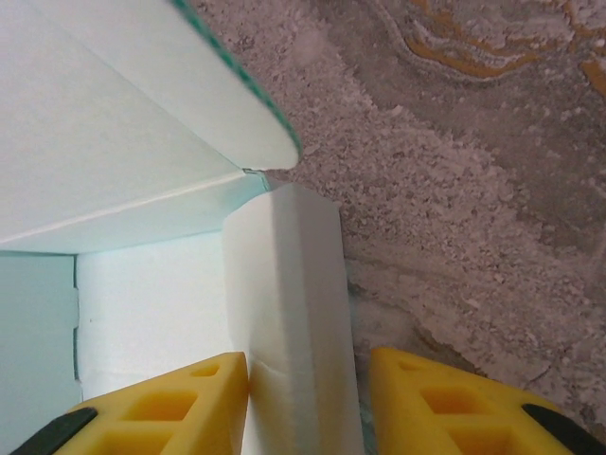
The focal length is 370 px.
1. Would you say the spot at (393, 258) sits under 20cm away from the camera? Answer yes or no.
yes
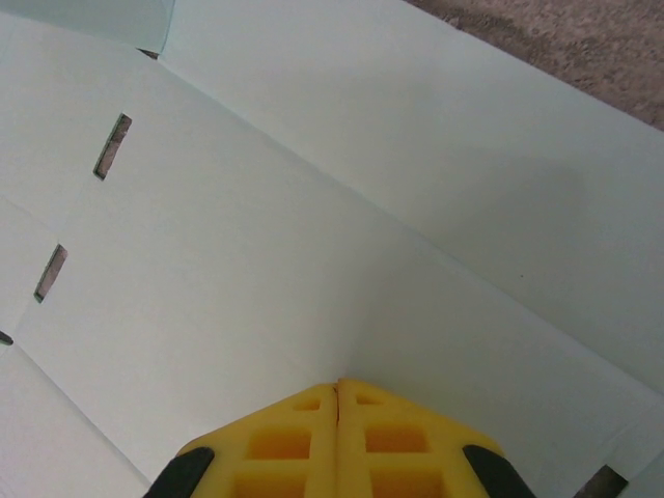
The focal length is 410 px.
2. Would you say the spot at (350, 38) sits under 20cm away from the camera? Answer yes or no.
yes
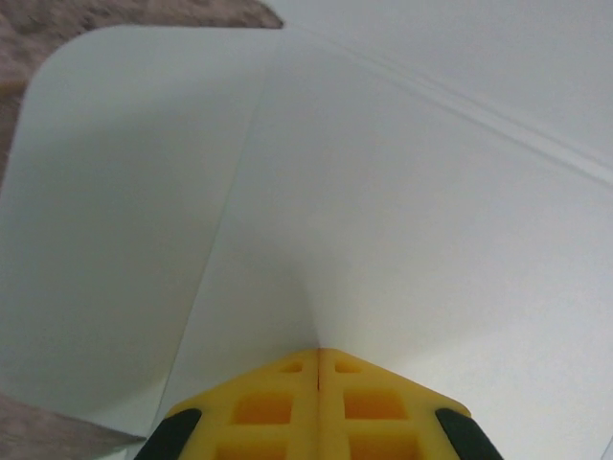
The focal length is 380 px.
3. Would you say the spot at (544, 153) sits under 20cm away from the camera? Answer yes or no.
yes
